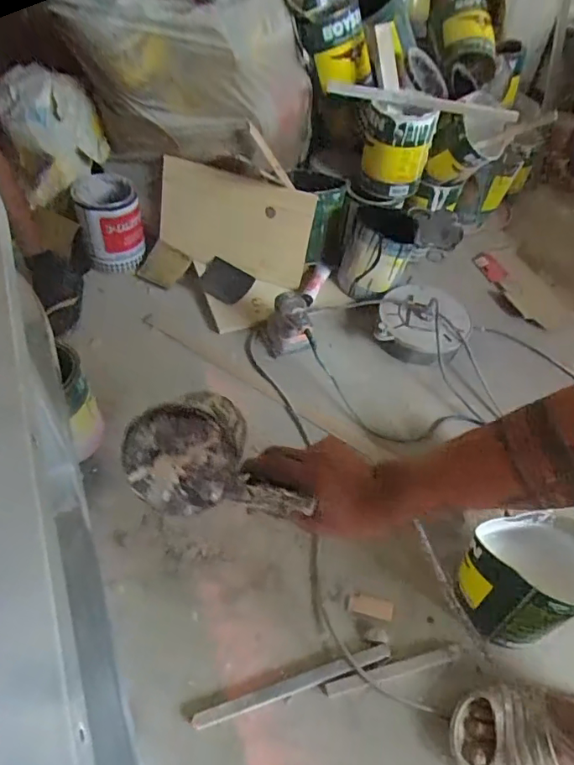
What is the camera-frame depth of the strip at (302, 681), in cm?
76.8
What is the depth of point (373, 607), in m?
0.861
